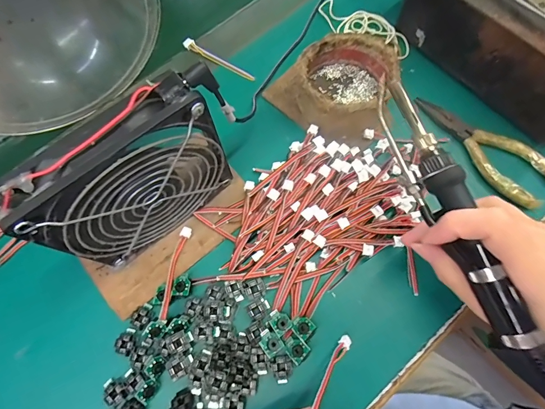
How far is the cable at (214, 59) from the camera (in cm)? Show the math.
Edges: (184, 40), (251, 81)
Physical size ~ 7.9 cm
Size in the image = sqrt((251 - 184)**2 + (81 - 40)**2) = 79 px
Focal length ~ 330 px
Depth = focal length * physical size / size in the image = 330 * 7.9 / 79 = 33.0 cm
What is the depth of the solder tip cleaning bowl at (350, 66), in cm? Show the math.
Edges: (305, 70), (400, 70)
Physical size ~ 8.4 cm
Size in the image = 400 - 305 = 95 px
Depth = focal length * physical size / size in the image = 330 * 8.4 / 95 = 29.2 cm
